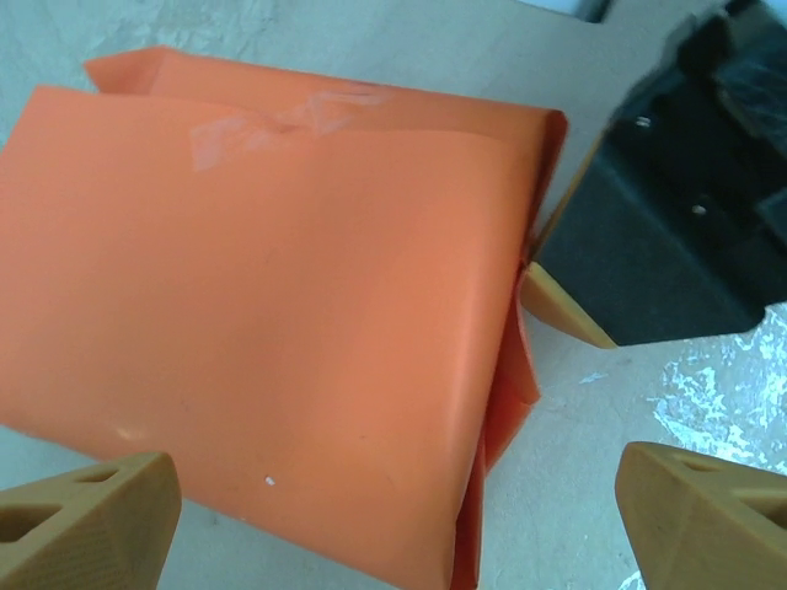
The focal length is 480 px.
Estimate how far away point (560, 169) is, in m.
0.219
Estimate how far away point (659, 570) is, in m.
0.081
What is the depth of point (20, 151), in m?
0.187
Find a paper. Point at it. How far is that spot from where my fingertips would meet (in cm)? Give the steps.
Where the fingertips would meet: pixel (392, 466), depth ≈ 9.4 cm
Paper: pixel (257, 320), depth ≈ 14.8 cm
Forward = object depth − fingertip depth = 14.8 − 9.4 = 5.4 cm
Right of the fingertips ≈ -4.1 cm
Down from the fingertips ≈ -2.5 cm
Straight-line distance = √(forward² + right² + down²) = √(5.4² + (-4.1)² + (-2.5)²) = 7.2 cm
